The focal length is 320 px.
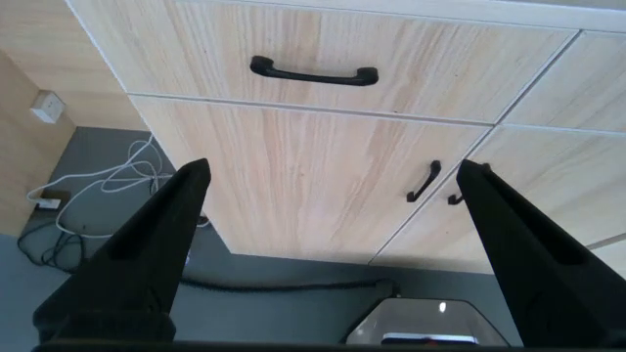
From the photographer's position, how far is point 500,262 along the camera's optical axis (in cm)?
10.4

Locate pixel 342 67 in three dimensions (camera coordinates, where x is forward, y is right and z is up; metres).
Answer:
(0.320, 0.030, 0.111)

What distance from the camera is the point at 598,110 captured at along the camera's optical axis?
352 millimetres

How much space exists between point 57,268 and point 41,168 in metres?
0.323

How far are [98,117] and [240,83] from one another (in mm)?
1003

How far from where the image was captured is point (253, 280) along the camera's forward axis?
0.962 metres

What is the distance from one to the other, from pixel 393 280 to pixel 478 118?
0.724 meters

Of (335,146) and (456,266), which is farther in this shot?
(456,266)

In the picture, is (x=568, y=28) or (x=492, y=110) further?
(x=492, y=110)

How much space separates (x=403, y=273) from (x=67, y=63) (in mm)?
1141

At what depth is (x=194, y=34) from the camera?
0.295 meters

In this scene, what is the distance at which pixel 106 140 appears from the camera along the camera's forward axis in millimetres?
1121

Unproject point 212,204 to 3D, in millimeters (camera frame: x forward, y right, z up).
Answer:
(641, -197, -49)

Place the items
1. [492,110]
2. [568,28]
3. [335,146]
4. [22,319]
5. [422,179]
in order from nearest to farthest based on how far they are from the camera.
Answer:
[568,28]
[492,110]
[335,146]
[422,179]
[22,319]

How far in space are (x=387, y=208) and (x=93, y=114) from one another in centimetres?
103.6

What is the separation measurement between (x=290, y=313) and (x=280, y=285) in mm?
85

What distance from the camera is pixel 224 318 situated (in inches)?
36.02

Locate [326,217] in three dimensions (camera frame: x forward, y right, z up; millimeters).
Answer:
(663, 27, -76)

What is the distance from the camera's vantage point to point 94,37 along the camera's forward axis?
1.009 feet

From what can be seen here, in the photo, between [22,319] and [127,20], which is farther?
[22,319]

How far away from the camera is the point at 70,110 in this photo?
1.073m

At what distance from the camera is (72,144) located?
3.639ft

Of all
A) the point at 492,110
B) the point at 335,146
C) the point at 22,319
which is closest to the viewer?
the point at 492,110
